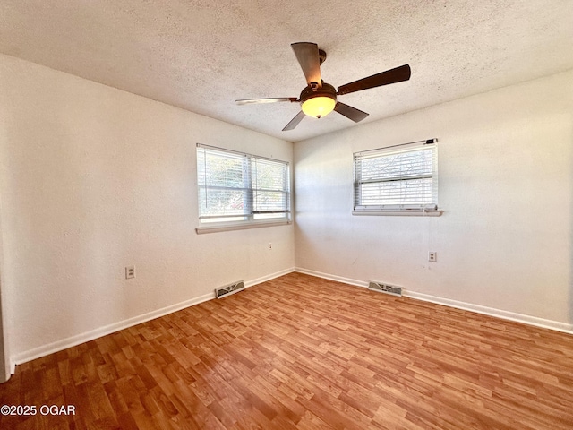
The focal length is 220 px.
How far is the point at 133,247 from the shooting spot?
2.32m

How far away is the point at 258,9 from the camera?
135cm

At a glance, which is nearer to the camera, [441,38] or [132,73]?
[441,38]

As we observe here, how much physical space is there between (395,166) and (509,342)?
2.15m

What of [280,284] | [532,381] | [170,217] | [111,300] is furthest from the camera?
[280,284]

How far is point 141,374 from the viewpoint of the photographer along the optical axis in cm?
160

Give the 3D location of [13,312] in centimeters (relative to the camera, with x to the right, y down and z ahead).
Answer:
(-214, 76, 172)

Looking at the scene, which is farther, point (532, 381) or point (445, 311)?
point (445, 311)

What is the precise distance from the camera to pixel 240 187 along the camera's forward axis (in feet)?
10.9

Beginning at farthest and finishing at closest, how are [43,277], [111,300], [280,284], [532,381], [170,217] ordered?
[280,284] > [170,217] > [111,300] > [43,277] > [532,381]

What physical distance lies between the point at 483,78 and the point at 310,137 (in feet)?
7.53

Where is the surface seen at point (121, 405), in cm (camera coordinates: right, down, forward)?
(-101, 117, 134)

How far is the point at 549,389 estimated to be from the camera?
55.7 inches

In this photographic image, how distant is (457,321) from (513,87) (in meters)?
2.48

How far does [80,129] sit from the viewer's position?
200cm

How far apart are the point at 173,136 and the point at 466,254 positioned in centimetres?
371

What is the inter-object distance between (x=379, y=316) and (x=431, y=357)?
69cm

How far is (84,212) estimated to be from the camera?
2033 mm

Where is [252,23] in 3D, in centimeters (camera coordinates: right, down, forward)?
(-22, -126, 145)

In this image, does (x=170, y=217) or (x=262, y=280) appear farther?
(x=262, y=280)

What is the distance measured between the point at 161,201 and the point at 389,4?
2.64 metres

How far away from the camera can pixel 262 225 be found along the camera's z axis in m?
3.62

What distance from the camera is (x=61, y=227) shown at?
1922mm
